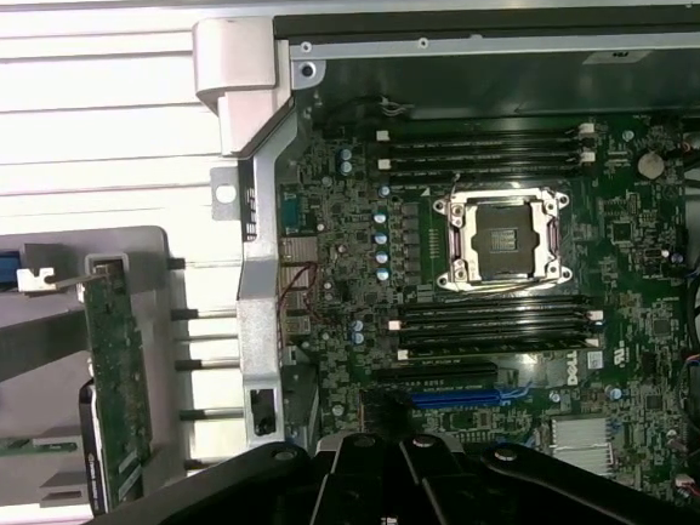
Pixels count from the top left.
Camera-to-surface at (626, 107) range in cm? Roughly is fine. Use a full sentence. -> The depth of the surface at (626, 107) is 33 cm.
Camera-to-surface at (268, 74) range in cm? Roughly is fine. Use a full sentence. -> The depth of the surface at (268, 74) is 20 cm.
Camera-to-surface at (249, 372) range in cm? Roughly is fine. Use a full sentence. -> The depth of the surface at (249, 372) is 20 cm.
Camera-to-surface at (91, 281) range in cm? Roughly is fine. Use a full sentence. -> The depth of the surface at (91, 281) is 29 cm.
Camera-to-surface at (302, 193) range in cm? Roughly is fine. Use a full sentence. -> The depth of the surface at (302, 193) is 35 cm.
